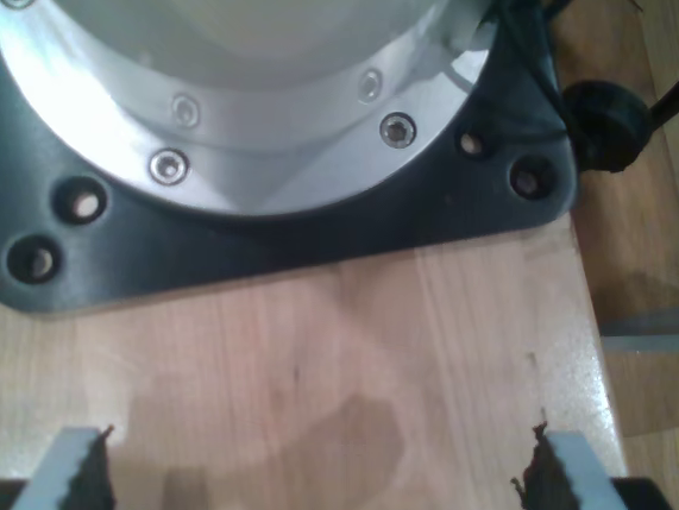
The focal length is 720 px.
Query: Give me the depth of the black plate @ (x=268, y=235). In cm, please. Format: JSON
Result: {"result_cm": 16.3}
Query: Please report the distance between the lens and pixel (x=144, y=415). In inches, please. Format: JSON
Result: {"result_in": 6.9}
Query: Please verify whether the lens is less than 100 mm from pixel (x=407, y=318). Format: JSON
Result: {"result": false}
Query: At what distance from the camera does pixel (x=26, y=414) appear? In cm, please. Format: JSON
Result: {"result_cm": 17.1}
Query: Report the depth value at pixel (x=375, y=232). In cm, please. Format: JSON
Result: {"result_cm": 17.5}
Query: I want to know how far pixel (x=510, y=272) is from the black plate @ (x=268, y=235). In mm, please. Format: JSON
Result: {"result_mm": 65}
